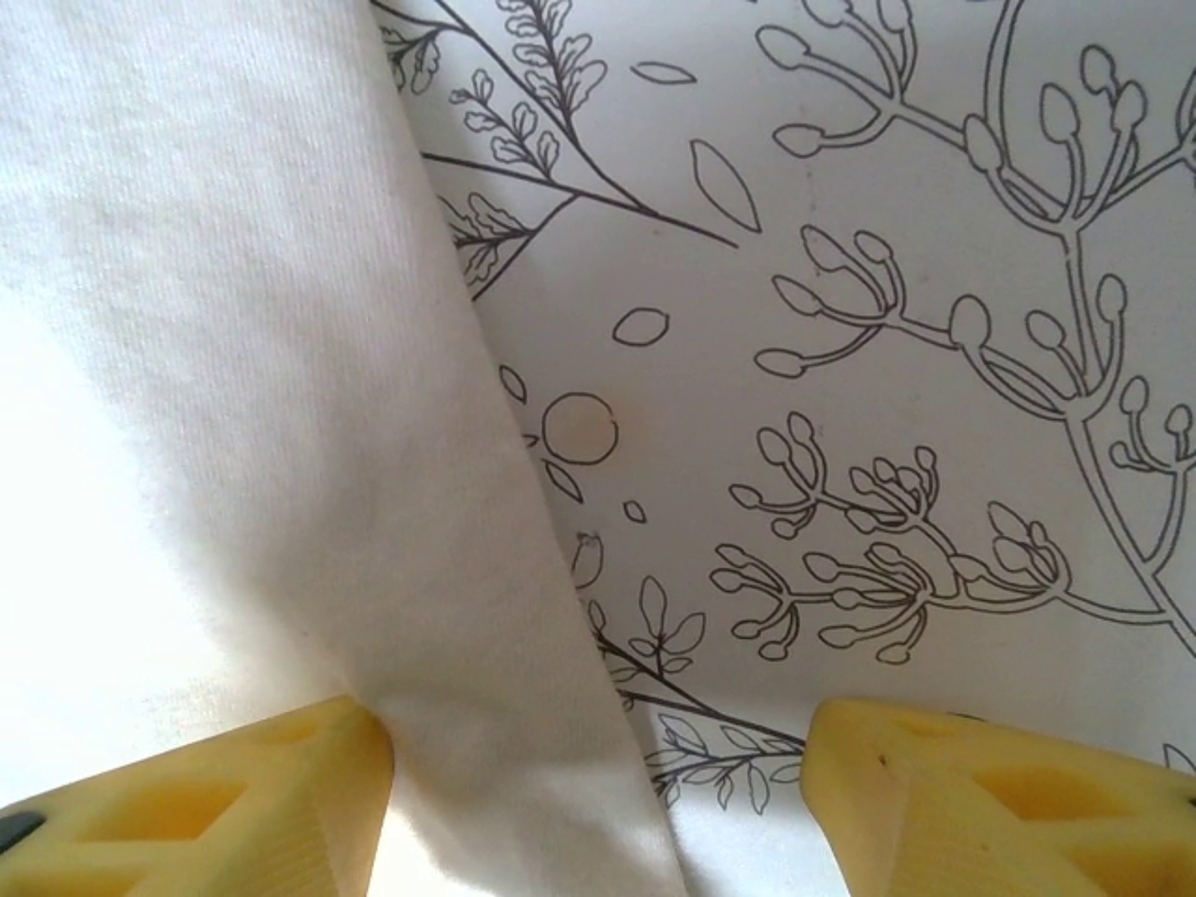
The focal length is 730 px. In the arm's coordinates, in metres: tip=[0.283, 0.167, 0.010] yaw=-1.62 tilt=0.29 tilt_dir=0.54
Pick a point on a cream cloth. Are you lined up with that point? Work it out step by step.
Cream cloth: pixel (225, 374)
Spot straight below the gripper: (612, 725)
Gap right in the image ~ -0.047 m
Gap up in the image ~ 0.046 m
Image right, in the arm's axes = (cos(yaw), sin(yaw)) = (cos(-1.62), sin(-1.62)) = (-0.049, -0.999)
Image up, in the arm's axes = (-sin(yaw), cos(yaw)) = (0.999, -0.049)
Move = gap right * image right + gap up * image up = -0.047 * (-0.049, -0.999) + 0.046 * (0.999, -0.049) = (0.048, 0.045) m
New position = tip + move = (0.283, 0.167) + (0.048, 0.045) = (0.331, 0.212) m
Length of the move = sqrt(0.048**2 + 0.045**2) = 0.066 m
Lined up (within 0.02 m)? 0.066 >= 0.02, so no
